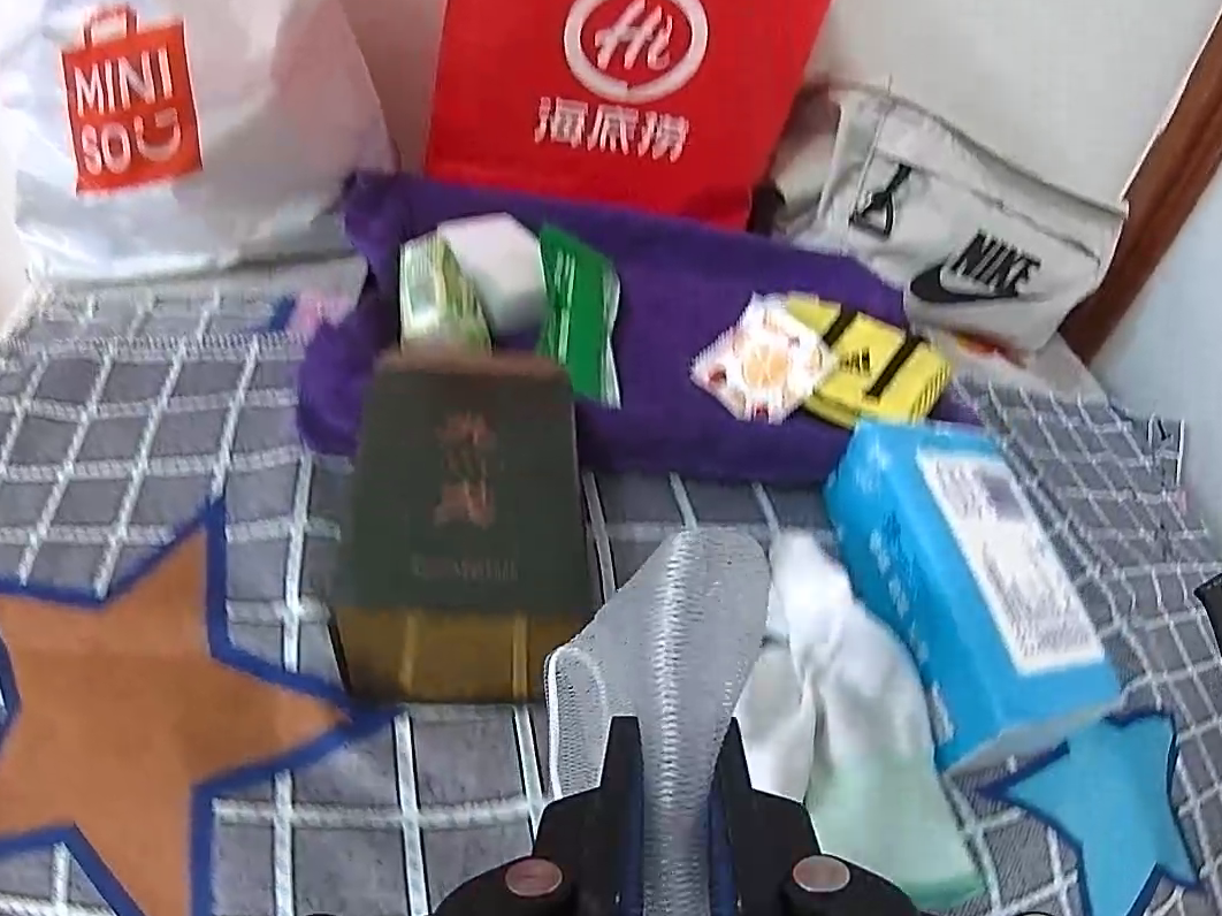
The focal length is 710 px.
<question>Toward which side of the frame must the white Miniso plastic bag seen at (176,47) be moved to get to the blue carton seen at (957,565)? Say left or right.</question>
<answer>right</answer>
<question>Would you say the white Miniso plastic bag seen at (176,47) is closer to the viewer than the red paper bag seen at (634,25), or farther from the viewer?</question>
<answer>closer</answer>
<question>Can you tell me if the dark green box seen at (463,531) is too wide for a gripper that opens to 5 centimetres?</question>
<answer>yep</answer>
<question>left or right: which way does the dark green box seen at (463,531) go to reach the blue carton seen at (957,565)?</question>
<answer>right</answer>
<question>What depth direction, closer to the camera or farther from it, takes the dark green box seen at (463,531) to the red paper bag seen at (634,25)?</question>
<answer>farther</answer>
